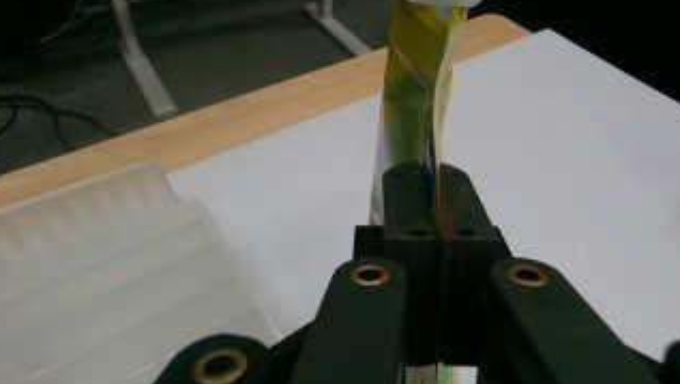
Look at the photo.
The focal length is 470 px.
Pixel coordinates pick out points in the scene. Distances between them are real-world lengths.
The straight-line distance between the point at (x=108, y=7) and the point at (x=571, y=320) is 81.5 inches.
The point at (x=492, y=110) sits 20.2 inches from the camera.
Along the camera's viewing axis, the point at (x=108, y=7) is 70.3 inches out.
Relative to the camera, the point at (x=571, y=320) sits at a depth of 2.4 inches.
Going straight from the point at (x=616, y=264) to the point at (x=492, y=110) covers 8.4 inches.
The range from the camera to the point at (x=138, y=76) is 60.8 inches.
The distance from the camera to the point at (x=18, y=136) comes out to 54.6 inches.
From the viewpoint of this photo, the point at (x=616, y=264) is 15.0 inches away.
